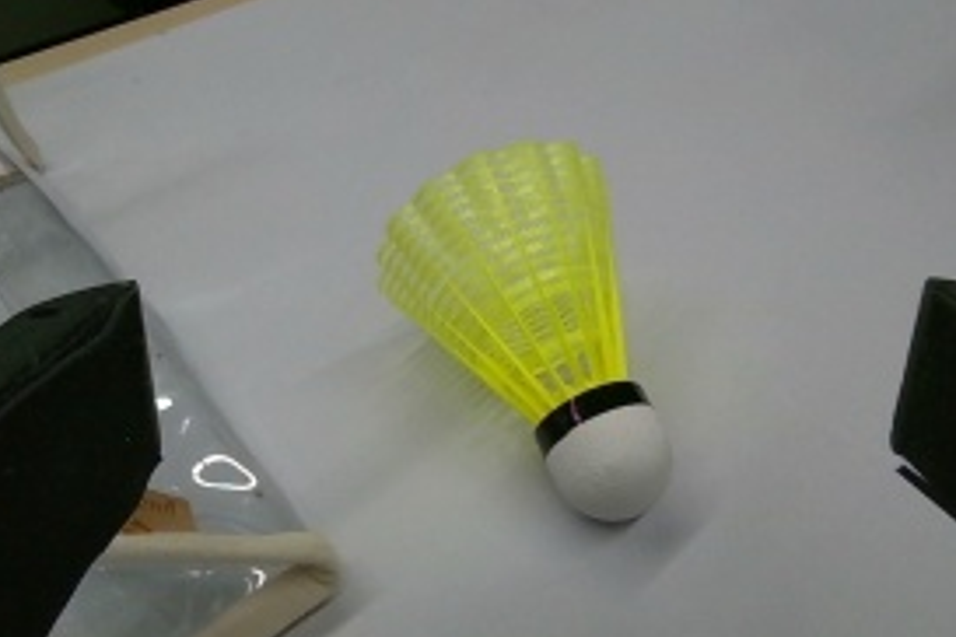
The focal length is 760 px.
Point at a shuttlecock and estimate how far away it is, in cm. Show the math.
Location: (495, 253)
Opposite edges: (474, 154), (551, 477)
Size in pixels = sqrt((551 - 474)^2 + (477 - 154)^2) = 332 px
Actual size ≈ 7.5 cm
Distance from the camera = focal length * actual size / size in pixels = 760 * 7.5 / 332 = 17.2 cm
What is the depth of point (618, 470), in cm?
15.6
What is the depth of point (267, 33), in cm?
39.9
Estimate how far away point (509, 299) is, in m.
0.170
